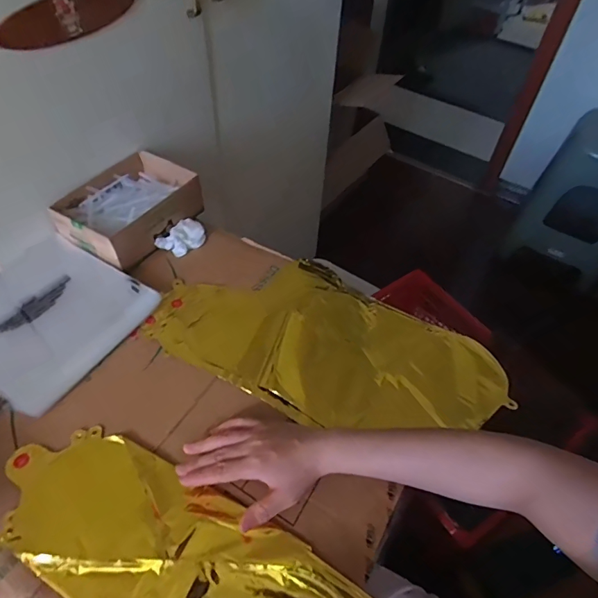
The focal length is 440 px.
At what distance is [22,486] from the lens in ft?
1.470

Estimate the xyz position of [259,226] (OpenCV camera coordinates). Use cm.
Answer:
(-13.2, -24.4, 149.1)

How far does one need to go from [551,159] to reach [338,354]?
1772 mm

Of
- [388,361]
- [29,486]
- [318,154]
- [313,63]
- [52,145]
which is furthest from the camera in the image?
[318,154]

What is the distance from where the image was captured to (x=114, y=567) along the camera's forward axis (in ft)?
1.331

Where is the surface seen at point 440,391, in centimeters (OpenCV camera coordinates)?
(17.4, 11.4, 54.4)

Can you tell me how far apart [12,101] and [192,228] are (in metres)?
0.282

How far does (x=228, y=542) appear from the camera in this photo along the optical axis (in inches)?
16.76

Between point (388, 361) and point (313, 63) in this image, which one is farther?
point (313, 63)

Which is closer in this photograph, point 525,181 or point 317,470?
point 317,470

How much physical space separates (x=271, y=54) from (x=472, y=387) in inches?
41.13

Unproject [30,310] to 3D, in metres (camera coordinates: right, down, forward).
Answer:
(-0.345, 0.015, 0.568)

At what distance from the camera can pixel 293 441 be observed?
0.452 meters

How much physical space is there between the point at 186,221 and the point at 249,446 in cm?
37.9

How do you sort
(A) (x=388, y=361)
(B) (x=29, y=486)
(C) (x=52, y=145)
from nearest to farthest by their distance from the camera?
(B) (x=29, y=486), (A) (x=388, y=361), (C) (x=52, y=145)

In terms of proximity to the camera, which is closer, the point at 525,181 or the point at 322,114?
the point at 322,114

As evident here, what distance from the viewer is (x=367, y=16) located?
7.121 feet

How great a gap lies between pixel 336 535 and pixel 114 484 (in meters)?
0.228

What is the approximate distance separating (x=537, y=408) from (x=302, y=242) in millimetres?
885

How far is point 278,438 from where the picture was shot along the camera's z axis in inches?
17.92

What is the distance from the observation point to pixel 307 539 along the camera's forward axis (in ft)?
1.430

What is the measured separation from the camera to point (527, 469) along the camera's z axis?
387mm

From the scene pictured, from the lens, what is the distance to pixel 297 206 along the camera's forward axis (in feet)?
4.780
